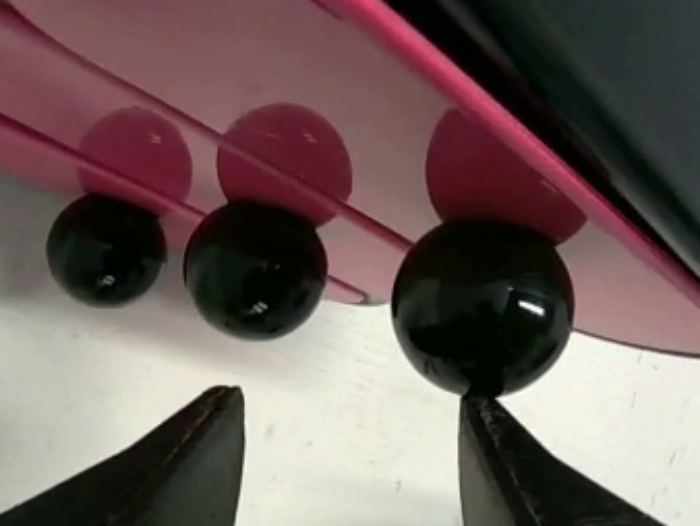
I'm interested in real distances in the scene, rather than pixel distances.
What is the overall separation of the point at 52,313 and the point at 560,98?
0.190 m

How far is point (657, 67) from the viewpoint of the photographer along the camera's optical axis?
106mm

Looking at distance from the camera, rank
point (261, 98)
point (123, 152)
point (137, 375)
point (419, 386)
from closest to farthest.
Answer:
point (261, 98), point (123, 152), point (137, 375), point (419, 386)

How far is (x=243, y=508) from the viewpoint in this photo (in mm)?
305

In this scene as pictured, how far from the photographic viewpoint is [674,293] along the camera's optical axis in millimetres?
143

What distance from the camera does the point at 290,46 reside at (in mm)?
92

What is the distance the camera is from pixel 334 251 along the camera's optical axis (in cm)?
19.4

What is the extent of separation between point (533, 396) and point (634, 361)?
142 mm

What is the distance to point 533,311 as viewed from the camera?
12.9 cm

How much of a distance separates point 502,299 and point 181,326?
0.171 m

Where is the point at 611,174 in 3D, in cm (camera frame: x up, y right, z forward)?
(1.2, 3.5, 10.7)

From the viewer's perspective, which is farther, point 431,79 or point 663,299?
point 663,299

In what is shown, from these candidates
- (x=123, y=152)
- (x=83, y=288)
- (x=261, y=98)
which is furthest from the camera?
(x=83, y=288)

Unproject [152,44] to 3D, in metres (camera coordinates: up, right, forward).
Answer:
(0.027, -0.024, 0.103)

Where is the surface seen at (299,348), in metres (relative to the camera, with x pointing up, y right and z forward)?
(-0.034, -0.020, 0.319)

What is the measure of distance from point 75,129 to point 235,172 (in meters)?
0.034

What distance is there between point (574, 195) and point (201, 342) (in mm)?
196

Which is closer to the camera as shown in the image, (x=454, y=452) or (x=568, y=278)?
(x=568, y=278)

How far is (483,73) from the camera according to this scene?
91 millimetres

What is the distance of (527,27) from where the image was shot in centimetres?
8.5

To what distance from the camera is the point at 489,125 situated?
97 mm

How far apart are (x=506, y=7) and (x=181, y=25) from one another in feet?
0.121

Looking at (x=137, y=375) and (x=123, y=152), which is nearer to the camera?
(x=123, y=152)
